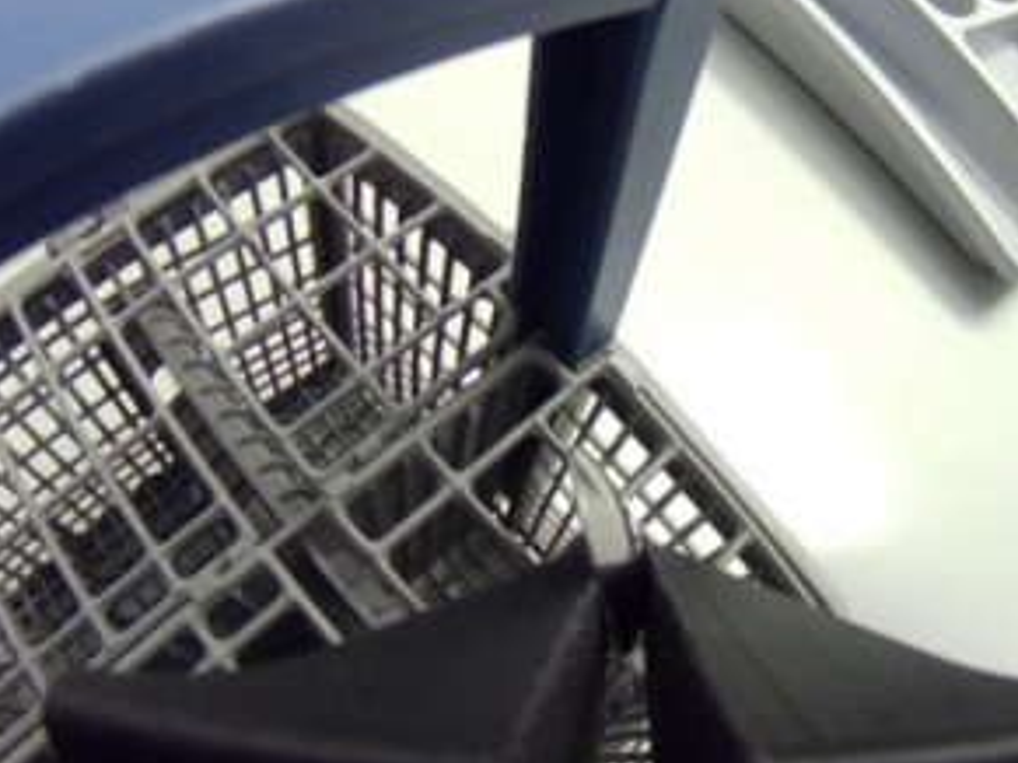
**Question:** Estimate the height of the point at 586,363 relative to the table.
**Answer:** Its height is 0.121 meters.

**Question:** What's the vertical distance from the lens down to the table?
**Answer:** It's 0.238 meters up.

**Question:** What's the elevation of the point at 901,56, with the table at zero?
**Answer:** It's 0.017 meters up.

